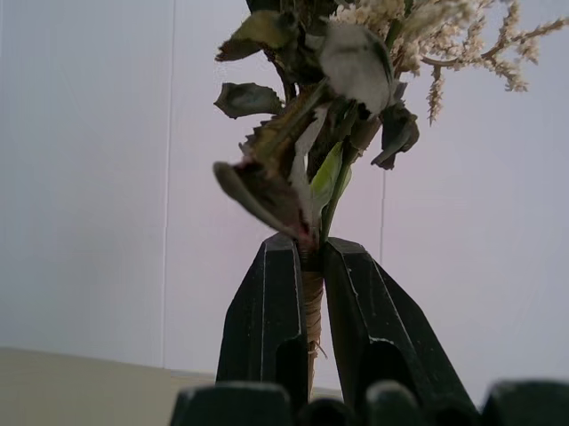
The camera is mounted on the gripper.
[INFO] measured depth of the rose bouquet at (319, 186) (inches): 3.6
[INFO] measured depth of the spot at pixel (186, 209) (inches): 25.2
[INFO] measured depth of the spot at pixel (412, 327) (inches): 2.5
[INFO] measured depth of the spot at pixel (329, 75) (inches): 3.2
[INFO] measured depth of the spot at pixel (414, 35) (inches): 3.5
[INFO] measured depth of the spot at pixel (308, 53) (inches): 3.2
